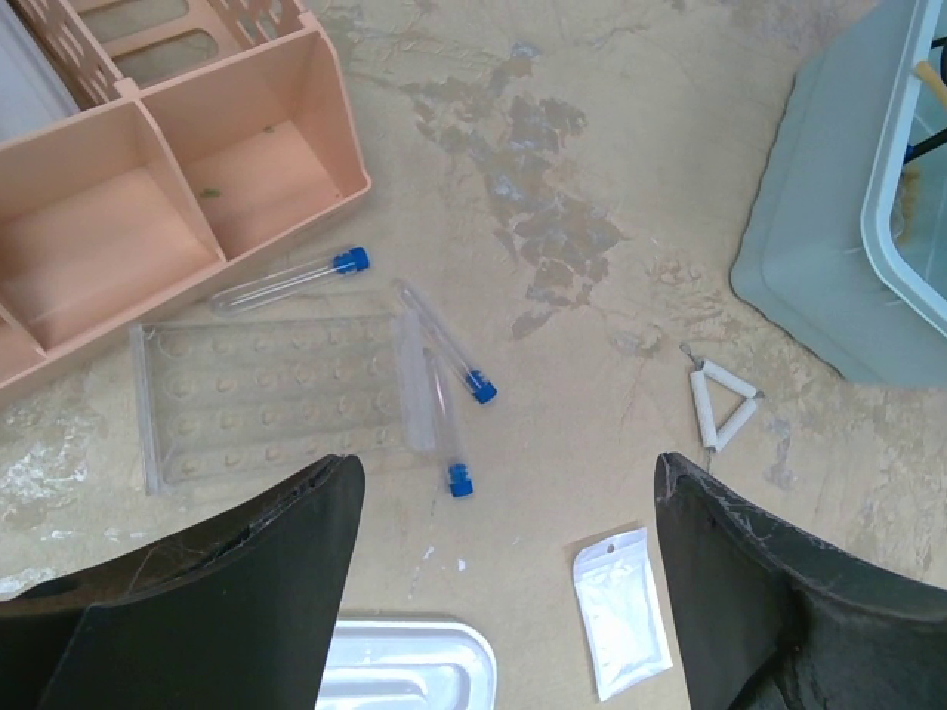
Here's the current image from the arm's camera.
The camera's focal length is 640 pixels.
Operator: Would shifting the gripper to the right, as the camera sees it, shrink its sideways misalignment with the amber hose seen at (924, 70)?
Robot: Yes.
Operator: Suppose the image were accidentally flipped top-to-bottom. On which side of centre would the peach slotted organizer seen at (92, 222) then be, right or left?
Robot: Left.
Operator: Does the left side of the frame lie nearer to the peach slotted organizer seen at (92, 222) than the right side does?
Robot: Yes.
